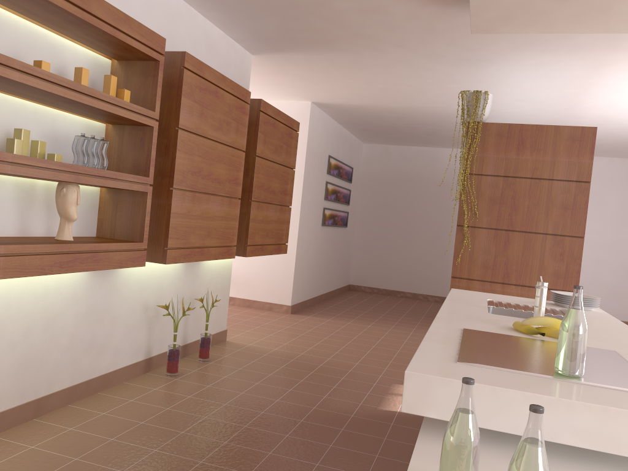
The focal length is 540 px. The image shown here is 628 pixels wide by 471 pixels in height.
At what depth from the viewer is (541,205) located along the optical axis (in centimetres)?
401

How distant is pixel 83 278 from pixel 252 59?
2.68m

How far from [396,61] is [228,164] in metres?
1.77

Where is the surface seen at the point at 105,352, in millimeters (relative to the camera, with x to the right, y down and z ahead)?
(-1234, 693, 3224)

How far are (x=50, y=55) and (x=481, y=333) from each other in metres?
2.23

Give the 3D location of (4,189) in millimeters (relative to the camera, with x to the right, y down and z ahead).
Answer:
(-1334, -197, 2345)

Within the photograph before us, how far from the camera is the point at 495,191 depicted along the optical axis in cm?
411

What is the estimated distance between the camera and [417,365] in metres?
1.36

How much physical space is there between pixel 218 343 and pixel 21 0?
314cm

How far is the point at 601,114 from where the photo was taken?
556cm

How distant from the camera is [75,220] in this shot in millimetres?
2507

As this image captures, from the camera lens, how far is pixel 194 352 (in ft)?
13.9

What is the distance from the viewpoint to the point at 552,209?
3.99 metres

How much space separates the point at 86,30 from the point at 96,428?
189 cm

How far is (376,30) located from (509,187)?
1517 millimetres

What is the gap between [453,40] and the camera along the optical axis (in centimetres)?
386

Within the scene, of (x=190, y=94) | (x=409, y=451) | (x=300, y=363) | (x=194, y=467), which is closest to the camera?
(x=194, y=467)

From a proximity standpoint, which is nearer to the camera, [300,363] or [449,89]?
[300,363]

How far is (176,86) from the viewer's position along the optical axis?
305 centimetres

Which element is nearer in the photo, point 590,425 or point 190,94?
point 590,425

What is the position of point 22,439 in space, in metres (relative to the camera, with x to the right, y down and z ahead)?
(-1.33, 0.94, 2.49)

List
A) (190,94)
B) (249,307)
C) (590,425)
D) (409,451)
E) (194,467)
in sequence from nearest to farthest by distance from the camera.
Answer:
(590,425) → (194,467) → (409,451) → (190,94) → (249,307)

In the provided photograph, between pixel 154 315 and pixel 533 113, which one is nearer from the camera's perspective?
pixel 154 315
